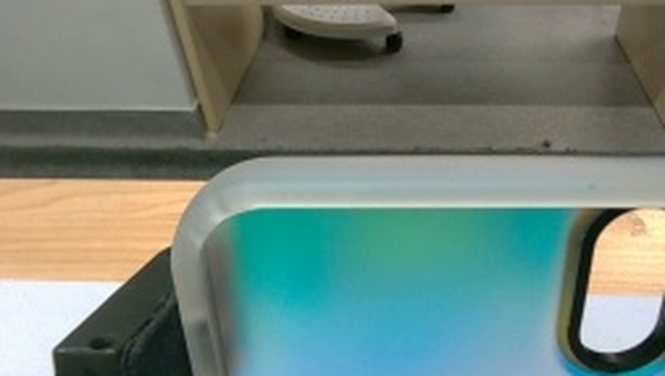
[INFO] further back: pixel (x=11, y=119) or the phone case near (x=445, y=358): Pixel (x=11, y=119).
[INFO] distance from camera to pixel (x=174, y=38): 4ft.
[INFO] distance from pixel (x=11, y=119) to the phone case near (x=445, y=358): 6ft.
[INFO] viewer distance to pixel (x=38, y=174): 5ft.
[INFO] depth of pixel (x=195, y=67): 5ft.
